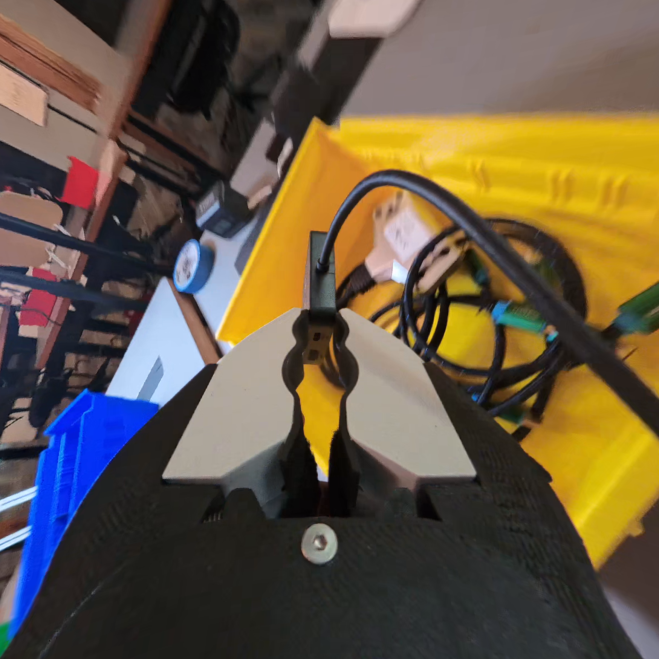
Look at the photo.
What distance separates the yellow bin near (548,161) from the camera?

0.162 m

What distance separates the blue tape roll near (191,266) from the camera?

0.537 m

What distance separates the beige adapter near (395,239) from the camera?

0.250 m

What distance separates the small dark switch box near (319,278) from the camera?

0.129 m

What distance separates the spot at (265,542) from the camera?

0.049 m

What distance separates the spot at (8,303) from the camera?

1.836 m

